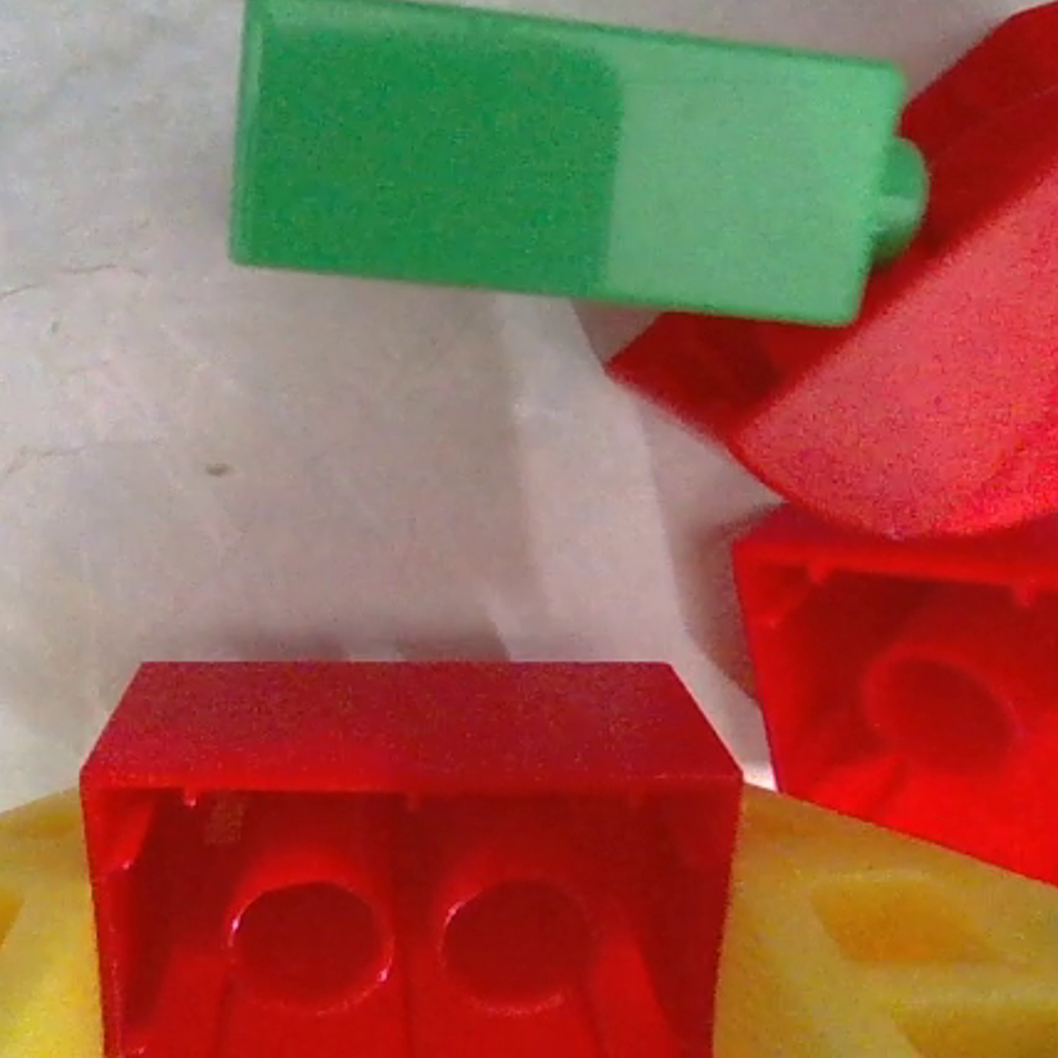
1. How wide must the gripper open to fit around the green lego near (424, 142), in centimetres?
1.5 centimetres
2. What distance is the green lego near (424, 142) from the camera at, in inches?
2.2 inches
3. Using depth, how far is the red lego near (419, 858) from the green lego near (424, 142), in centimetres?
5.5 centimetres
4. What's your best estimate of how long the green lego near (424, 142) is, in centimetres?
4.2 centimetres
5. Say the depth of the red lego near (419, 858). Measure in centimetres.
7.9 centimetres
